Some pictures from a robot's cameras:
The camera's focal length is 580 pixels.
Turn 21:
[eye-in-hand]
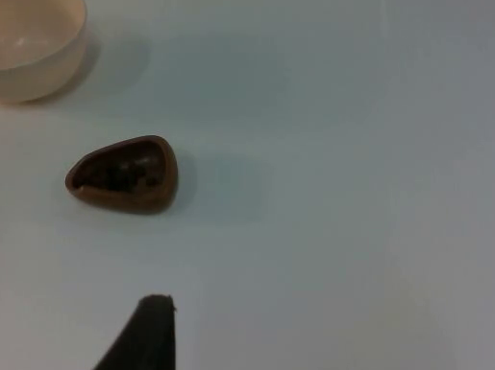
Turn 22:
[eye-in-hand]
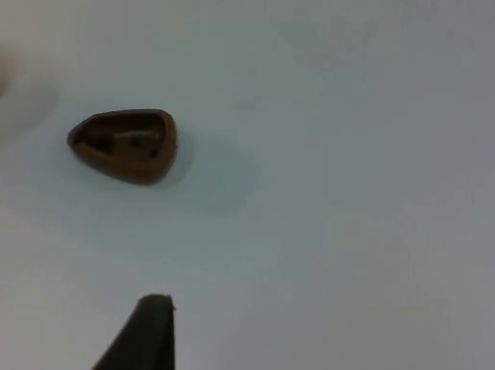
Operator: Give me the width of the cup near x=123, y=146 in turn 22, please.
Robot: 9.1 cm
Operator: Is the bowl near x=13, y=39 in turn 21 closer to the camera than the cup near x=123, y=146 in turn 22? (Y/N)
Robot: N
